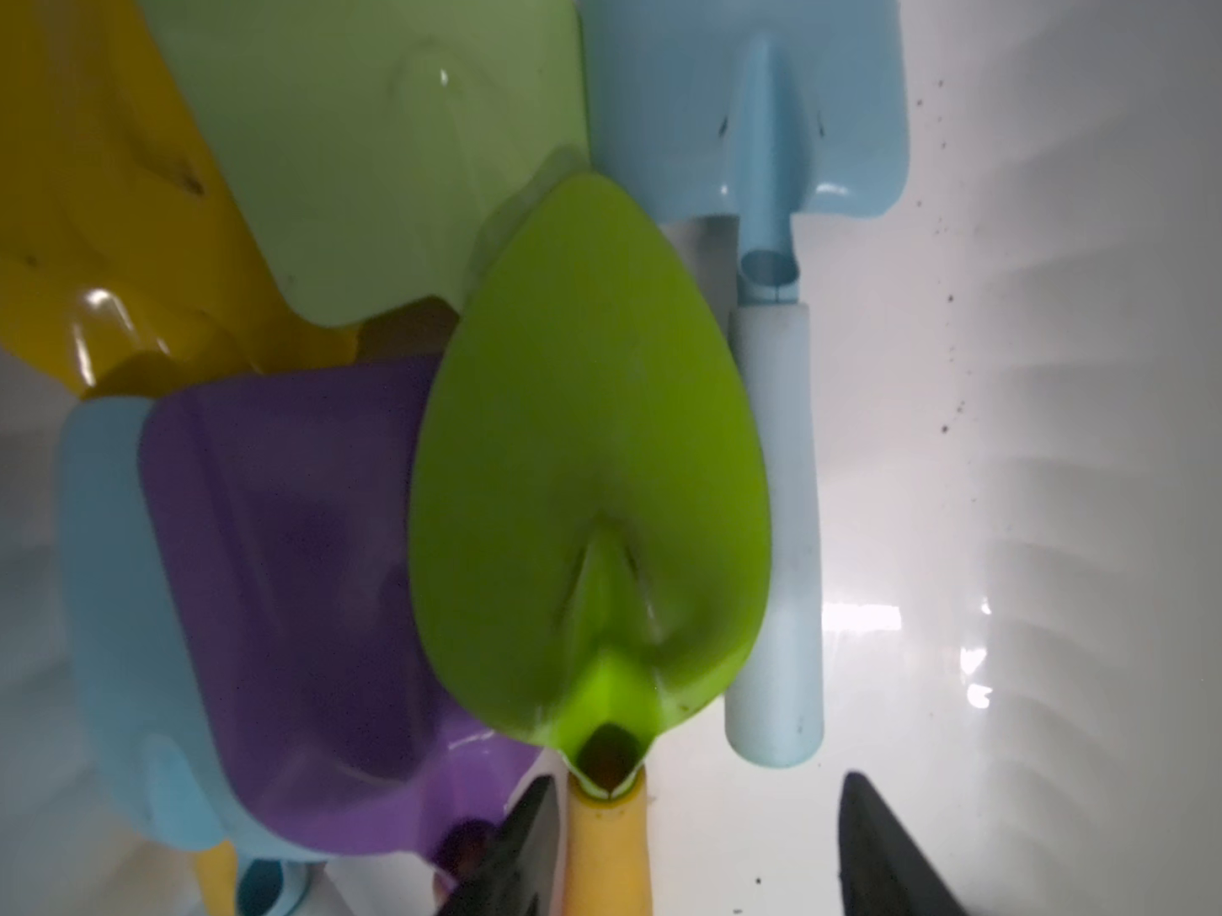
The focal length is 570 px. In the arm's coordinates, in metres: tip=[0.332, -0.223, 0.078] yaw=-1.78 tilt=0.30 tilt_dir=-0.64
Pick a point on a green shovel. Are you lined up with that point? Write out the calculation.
Green shovel: at (588, 503)
Going straight down, the gripper lands at: (687, 755)
Error right in the image ≈ -0.017 m
Error up in the image ≈ 0.045 m
Image right, in the arm's axes = (cos(yaw), sin(yaw)) = (cos(-1.78), sin(-1.78)) = (-0.208, -0.978)
Image up, in the arm's axes = (-sin(yaw), cos(yaw)) = (0.978, -0.208)
Move = error right · image right + error up · image up = -0.017 · (-0.208, -0.978) + 0.045 · (0.978, -0.208) = (0.048, 0.007) m
Goal = tip + move = (0.332, -0.223) + (0.048, 0.007) = (0.380, -0.216) m
Distance to move = √(0.048² + 0.007²) = 0.049 m
Lined up (within 0.02 m)? 0.049 ≥ 0.02, so no
